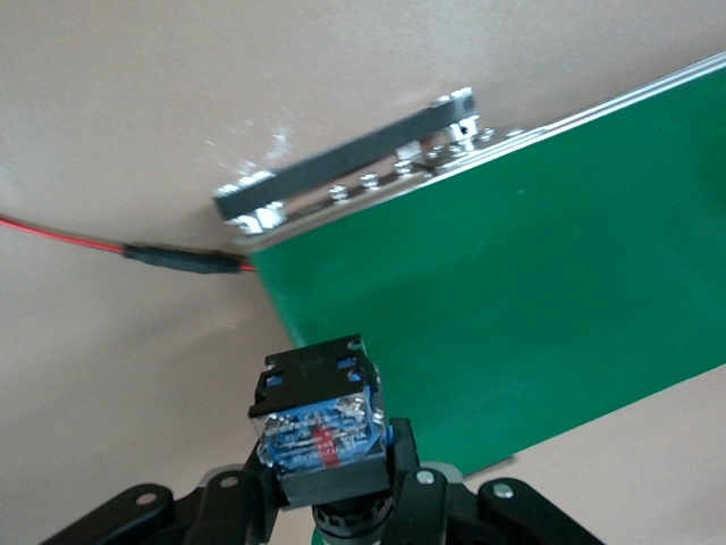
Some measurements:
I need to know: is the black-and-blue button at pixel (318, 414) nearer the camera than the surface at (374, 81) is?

yes

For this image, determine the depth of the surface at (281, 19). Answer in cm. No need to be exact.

21

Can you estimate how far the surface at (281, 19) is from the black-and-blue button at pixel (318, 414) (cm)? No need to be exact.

19

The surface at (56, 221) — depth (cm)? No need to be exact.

22

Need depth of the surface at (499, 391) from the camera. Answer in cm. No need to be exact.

21

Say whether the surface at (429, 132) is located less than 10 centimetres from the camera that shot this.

no

